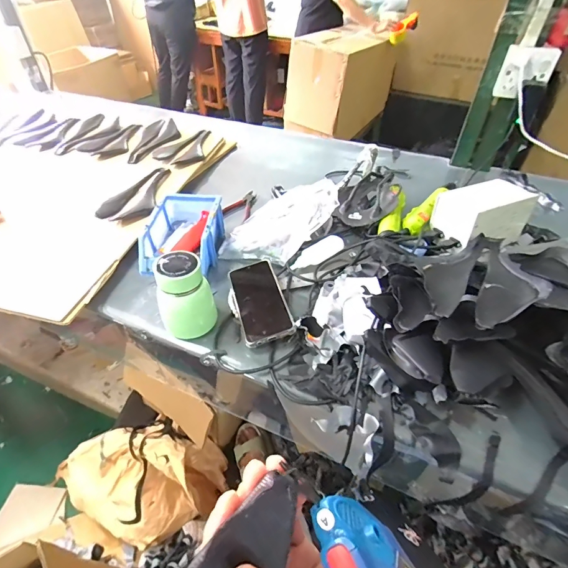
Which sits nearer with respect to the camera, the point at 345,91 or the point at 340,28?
the point at 340,28

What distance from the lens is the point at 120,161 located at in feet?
3.11

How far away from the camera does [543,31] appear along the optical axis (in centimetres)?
70.1

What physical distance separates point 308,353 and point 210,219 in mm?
306

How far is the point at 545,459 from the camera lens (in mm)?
431

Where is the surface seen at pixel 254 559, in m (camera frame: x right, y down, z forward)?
(-0.016, 0.147, 0.185)

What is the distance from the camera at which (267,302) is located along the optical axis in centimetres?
56.3

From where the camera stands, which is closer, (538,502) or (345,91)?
(538,502)

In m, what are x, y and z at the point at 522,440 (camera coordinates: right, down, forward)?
(0.298, 0.196, 0.448)

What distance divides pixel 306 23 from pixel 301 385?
8.008 feet

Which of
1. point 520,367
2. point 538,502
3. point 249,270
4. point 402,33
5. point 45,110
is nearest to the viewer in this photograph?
point 538,502

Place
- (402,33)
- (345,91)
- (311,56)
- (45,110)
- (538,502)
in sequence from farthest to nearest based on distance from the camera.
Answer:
(345,91), (402,33), (311,56), (45,110), (538,502)

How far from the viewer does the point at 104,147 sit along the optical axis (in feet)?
3.29

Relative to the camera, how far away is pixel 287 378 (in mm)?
495

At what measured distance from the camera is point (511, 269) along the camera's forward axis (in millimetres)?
532

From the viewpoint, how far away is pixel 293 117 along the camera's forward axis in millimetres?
2025

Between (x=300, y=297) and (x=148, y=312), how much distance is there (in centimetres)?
25.9

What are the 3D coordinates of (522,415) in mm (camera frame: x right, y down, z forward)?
(310, 172, 466)

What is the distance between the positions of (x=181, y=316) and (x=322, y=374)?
22.5cm

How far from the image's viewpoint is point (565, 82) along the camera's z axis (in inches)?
82.76

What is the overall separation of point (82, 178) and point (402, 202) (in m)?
0.77

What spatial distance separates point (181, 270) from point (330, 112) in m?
1.65

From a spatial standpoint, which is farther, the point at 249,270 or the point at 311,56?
the point at 311,56
